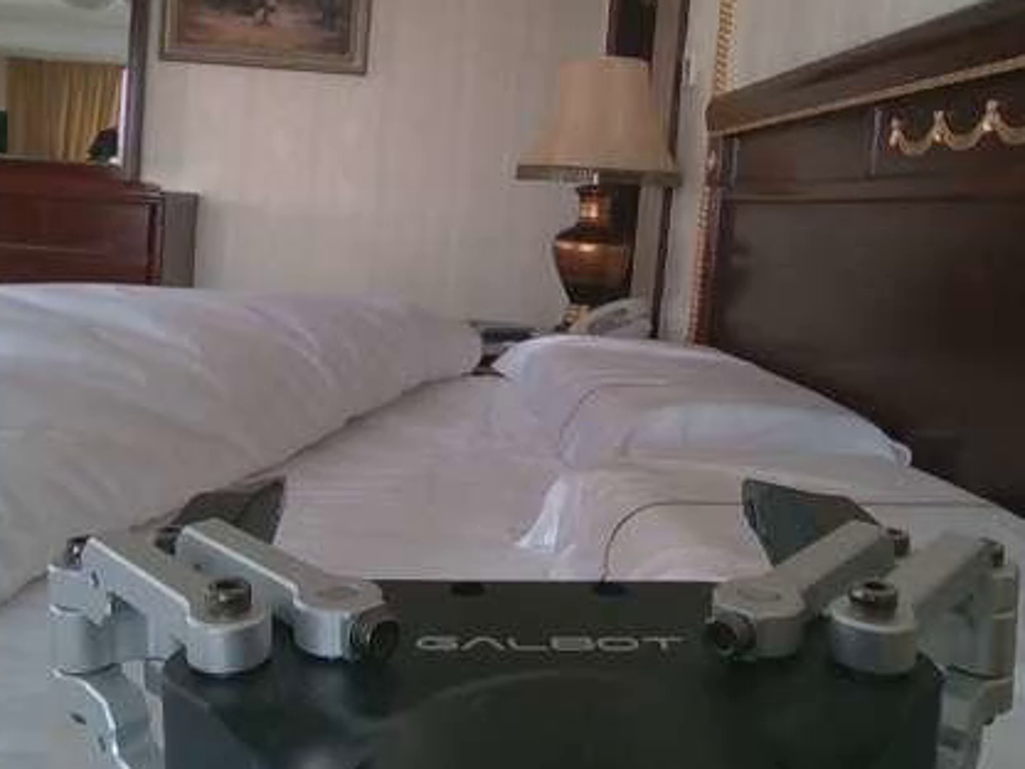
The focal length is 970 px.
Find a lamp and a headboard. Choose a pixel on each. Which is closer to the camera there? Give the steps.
Lamp: at (604, 139), depth: about 241.2 cm
Headboard: at (991, 218), depth: about 106.9 cm
Depths: 106.9 < 241.2
Answer: headboard
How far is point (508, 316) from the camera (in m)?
3.858
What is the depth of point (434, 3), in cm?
375.8
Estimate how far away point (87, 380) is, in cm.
87.4
